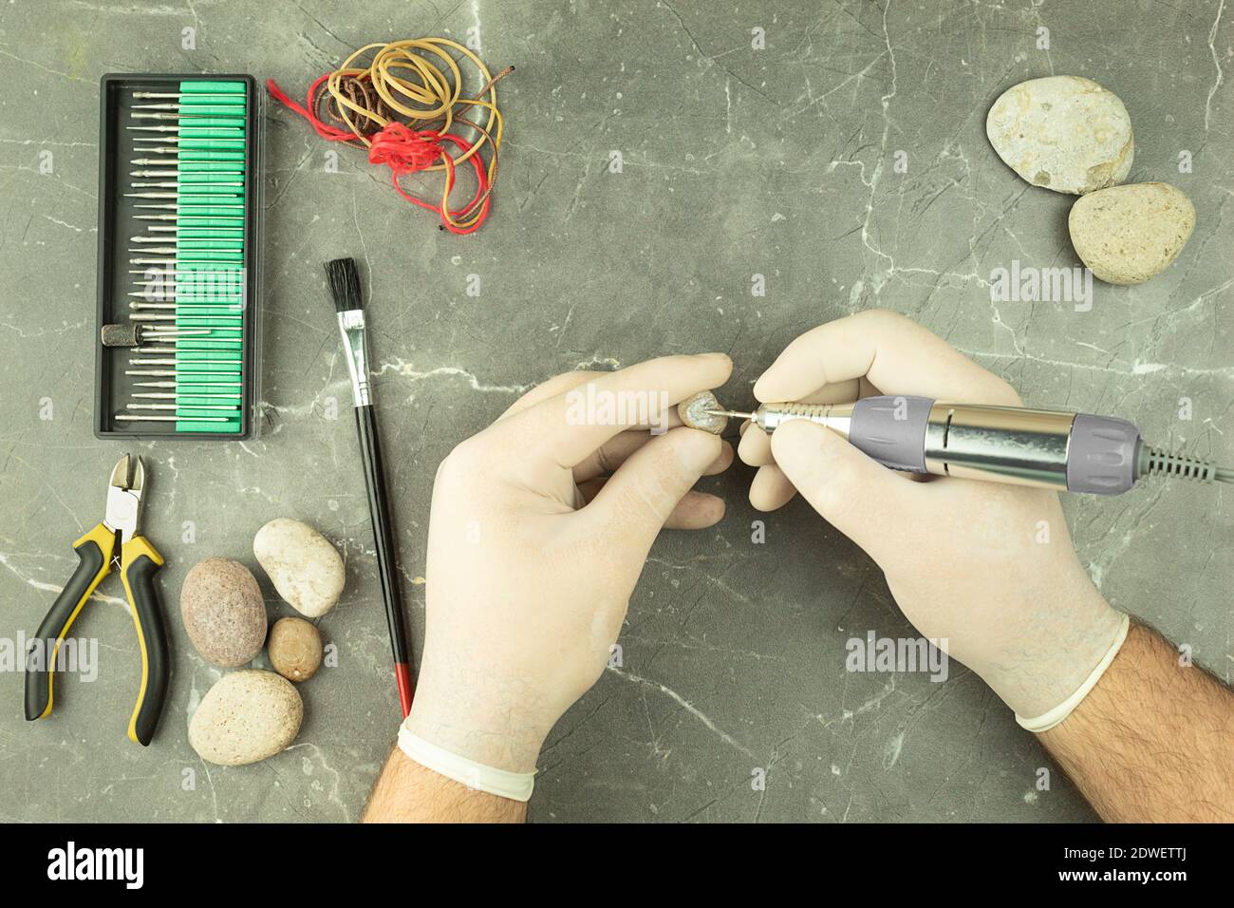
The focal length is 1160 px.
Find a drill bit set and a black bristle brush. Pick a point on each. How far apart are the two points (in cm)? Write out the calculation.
Drill bit set: pixel (179, 257), depth ≈ 46.2 cm
Black bristle brush: pixel (370, 455), depth ≈ 46.1 cm
Difference across the image ≈ 11.0 cm
Depth difference = 46.2 - 46.1 = 0.1 cm
Distance = √(difference across the image² + depth difference²) = √(11.0² + 0.1²) = 11.0 cm
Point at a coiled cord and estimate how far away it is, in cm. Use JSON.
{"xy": [412, 118], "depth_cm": 46.9}
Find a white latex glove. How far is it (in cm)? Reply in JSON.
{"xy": [551, 550], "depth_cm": 40.6}
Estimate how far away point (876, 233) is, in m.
0.47
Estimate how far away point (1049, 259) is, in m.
0.47
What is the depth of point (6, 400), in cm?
47.5
